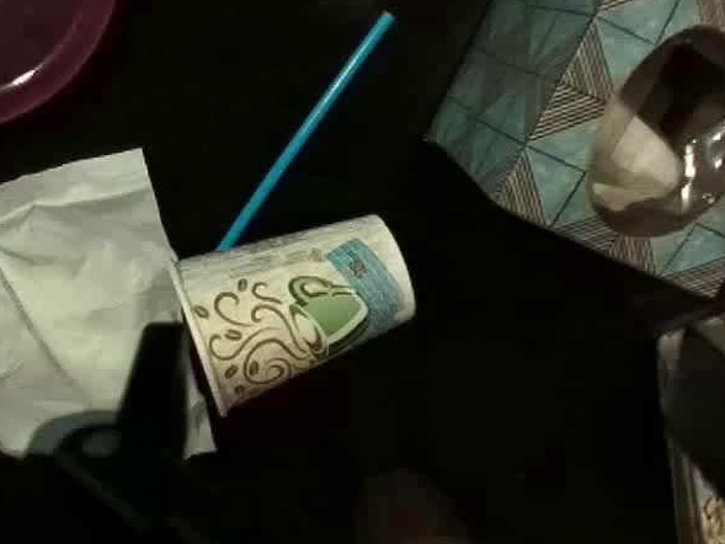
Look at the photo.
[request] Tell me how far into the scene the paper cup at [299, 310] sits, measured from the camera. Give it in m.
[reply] 0.444 m
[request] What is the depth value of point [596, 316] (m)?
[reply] 0.558 m
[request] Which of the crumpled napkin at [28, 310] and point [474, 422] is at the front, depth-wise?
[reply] the crumpled napkin at [28, 310]
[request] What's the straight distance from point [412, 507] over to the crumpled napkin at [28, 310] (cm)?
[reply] 24.4 cm
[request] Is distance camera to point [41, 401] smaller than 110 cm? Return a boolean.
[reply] true
